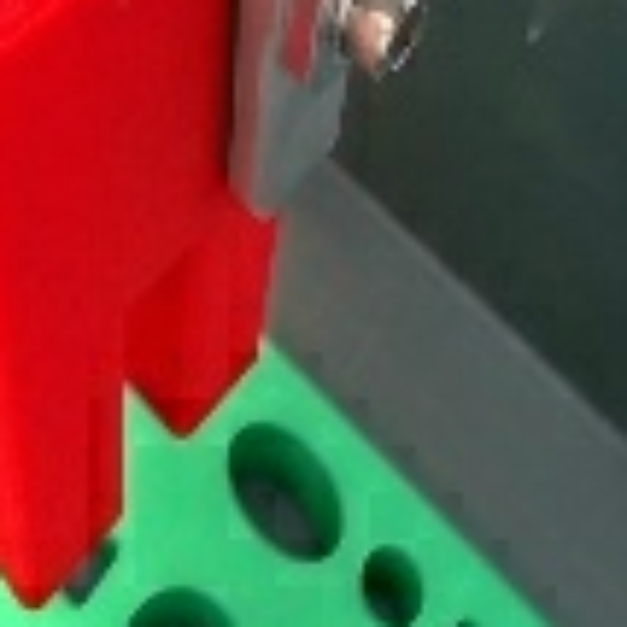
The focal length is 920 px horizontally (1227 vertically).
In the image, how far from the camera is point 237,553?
0.39 m

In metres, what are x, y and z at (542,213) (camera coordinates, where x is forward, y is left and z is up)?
(0.463, -0.108, 0.037)

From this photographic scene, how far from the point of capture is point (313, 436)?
410 mm

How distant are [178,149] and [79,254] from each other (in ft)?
0.06

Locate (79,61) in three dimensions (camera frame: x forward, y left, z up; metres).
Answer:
(0.104, 0.027, 0.022)

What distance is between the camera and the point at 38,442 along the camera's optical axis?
143mm

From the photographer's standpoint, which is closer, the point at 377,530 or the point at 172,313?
the point at 172,313

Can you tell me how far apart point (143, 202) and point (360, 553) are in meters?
0.28

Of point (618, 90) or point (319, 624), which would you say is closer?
point (319, 624)

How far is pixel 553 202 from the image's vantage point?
45.7 centimetres

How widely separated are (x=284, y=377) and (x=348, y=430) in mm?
33

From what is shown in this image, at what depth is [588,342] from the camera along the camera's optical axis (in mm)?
479

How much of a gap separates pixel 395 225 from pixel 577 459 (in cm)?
12.8

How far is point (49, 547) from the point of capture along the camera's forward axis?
16.6cm

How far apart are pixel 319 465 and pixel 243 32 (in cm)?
29.9

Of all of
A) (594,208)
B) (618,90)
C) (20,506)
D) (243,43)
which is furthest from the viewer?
(594,208)

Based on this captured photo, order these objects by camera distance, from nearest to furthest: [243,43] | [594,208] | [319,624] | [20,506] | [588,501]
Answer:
[243,43], [20,506], [319,624], [594,208], [588,501]

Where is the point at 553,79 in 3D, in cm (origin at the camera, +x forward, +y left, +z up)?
(43.1, -10.7, 8.0)

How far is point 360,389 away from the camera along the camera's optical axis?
0.48m

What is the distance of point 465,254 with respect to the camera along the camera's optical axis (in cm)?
49.8

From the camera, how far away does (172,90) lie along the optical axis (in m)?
0.12
